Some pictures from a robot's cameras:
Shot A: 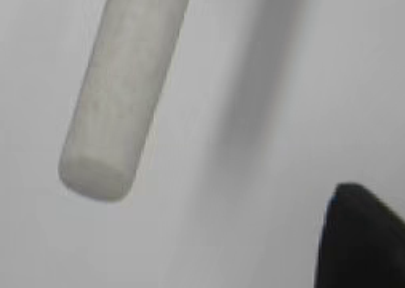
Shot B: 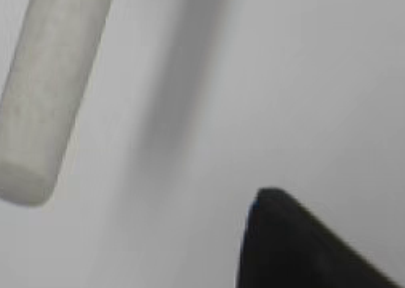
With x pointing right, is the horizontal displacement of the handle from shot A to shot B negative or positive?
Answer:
negative
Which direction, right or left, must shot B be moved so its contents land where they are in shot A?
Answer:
right
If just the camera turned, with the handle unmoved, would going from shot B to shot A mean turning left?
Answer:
yes
